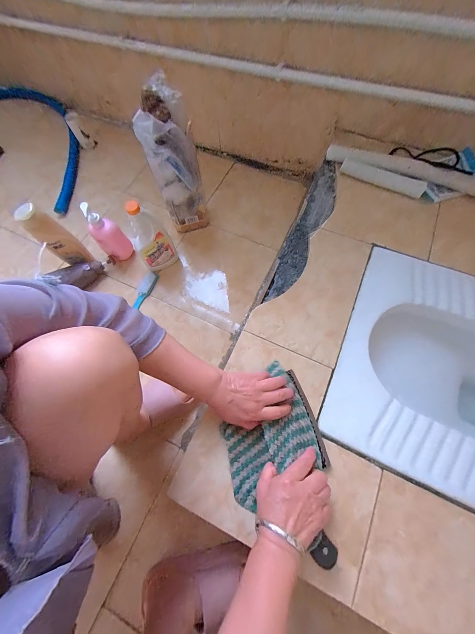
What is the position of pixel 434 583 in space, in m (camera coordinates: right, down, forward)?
(0.269, 0.364, 0.313)

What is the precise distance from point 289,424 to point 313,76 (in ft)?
2.598

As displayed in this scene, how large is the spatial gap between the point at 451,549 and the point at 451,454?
0.401ft

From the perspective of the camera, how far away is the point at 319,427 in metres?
0.387

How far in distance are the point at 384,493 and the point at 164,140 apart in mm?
764

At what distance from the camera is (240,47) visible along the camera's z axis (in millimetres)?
575

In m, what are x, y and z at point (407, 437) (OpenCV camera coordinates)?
(0.280, 0.198, 0.377)

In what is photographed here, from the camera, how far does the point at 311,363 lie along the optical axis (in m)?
0.421

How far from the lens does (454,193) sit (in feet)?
1.767

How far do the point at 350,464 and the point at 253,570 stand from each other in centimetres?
20.3

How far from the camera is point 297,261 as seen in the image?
51.3cm

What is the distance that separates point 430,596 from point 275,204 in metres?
0.859

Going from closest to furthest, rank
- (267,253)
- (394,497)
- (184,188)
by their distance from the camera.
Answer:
1. (394,497)
2. (184,188)
3. (267,253)

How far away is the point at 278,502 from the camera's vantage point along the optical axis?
11.57 inches

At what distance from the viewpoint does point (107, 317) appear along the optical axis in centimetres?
28.9

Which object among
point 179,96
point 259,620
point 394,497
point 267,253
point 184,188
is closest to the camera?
point 259,620

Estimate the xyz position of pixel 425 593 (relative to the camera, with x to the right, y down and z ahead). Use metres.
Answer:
(0.254, 0.373, 0.310)

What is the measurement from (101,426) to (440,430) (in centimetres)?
50.7

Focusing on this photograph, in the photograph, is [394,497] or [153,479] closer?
[394,497]

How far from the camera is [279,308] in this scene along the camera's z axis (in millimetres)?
460

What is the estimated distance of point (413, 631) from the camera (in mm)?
301

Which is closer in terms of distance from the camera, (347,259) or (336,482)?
(336,482)
